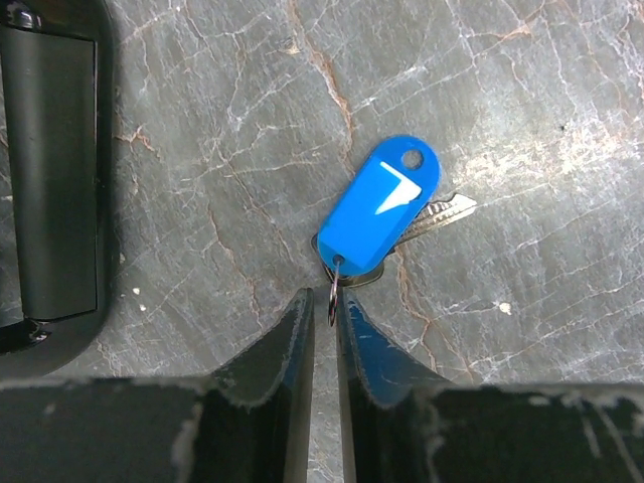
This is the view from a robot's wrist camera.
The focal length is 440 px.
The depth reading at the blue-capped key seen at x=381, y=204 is 13 centimeters.
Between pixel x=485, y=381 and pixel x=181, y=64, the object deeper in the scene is pixel x=485, y=381.
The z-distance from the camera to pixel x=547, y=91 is 12 centimeters.
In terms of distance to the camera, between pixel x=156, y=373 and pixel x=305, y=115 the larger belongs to pixel x=156, y=373.
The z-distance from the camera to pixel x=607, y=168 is 12 centimeters.
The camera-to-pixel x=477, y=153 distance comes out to 13 centimeters.
